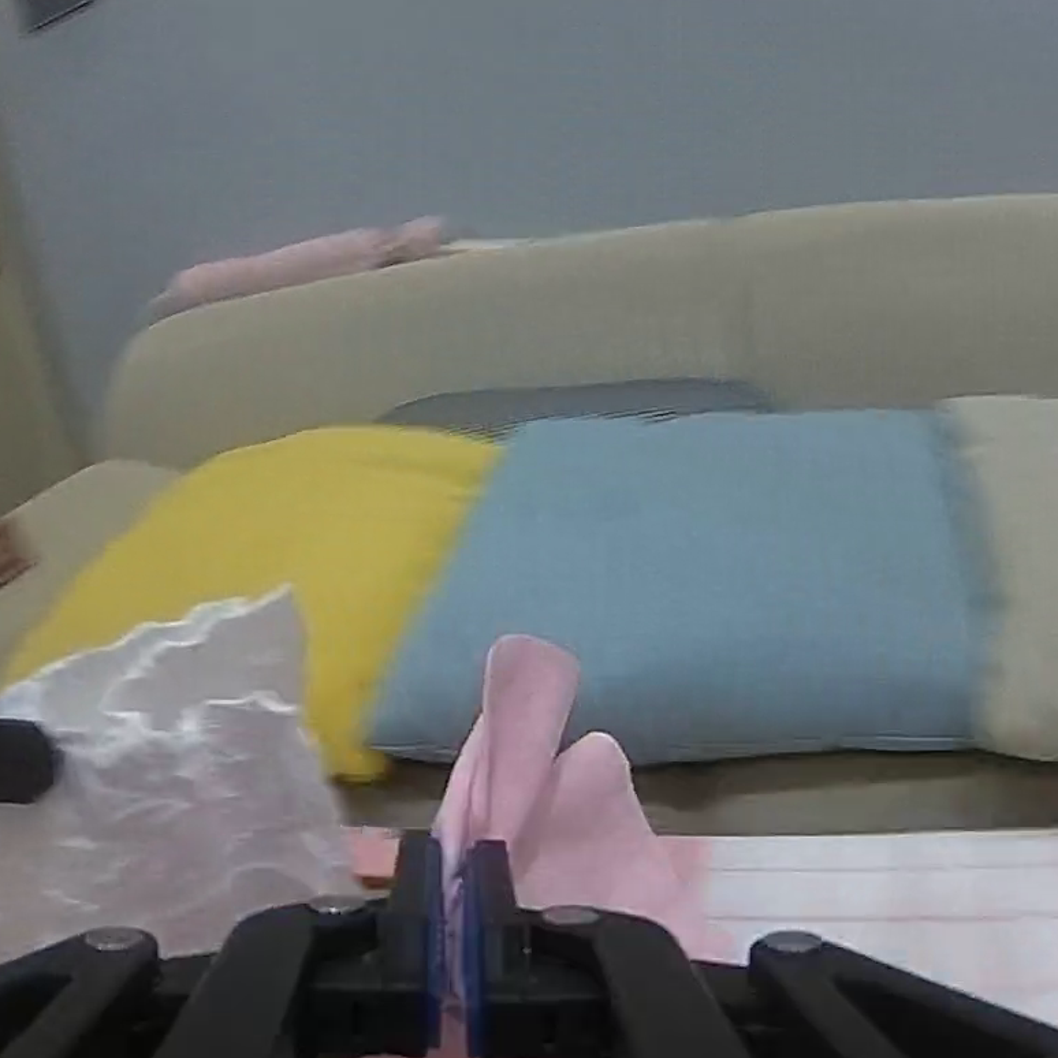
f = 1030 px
I'd like the distance from the camera to the blue pillow seen at column 756, row 585.
1) 13.3 in
2) 25.8 in

2

Is the blue pillow seen at column 756, row 585 more than 7 in in width?
1) Yes
2) No

1

